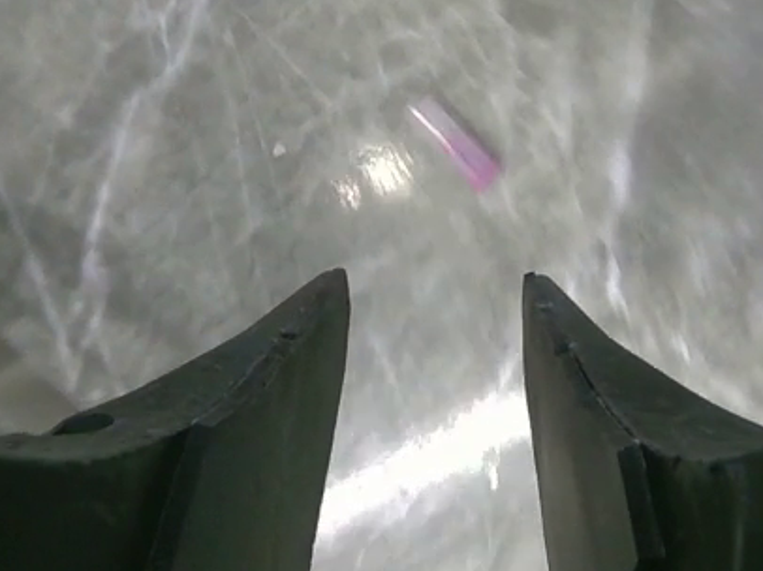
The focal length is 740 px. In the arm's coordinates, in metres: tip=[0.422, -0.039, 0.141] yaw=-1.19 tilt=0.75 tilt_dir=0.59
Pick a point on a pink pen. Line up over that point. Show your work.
Pink pen: pixel (474, 160)
Going straight down, the gripper lands at: (515, 200)
Offset right in the picture: about -0.016 m
Offset up in the picture: about 0.015 m
Picture right, in the arm's axes = (cos(yaw), sin(yaw)) = (cos(-1.19), sin(-1.19)) = (0.372, -0.928)
Picture up, in the arm's axes = (-sin(yaw), cos(yaw)) = (0.928, 0.372)
Move = offset right * picture right + offset up * picture up = -0.016 * (0.372, -0.928) + 0.015 * (0.928, 0.372) = (0.008, 0.020) m
New position = tip + move = (0.422, -0.039) + (0.008, 0.020) = (0.430, -0.019) m
Distance to move = sqrt(0.008^2 + 0.020^2) = 0.022 m
Lined up before moving (within 0.02 m)? 0.022 >= 0.02, so no
